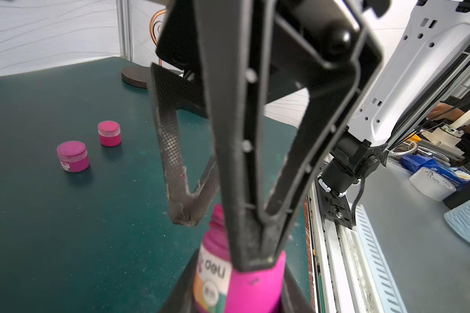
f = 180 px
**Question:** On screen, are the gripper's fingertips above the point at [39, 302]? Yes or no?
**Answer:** yes

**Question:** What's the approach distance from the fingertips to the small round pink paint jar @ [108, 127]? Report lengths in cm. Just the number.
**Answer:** 25

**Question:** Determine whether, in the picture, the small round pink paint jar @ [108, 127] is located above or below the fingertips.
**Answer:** above

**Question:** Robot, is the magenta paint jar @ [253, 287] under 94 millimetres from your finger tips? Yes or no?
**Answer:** yes

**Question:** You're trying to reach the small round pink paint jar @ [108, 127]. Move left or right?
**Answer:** left

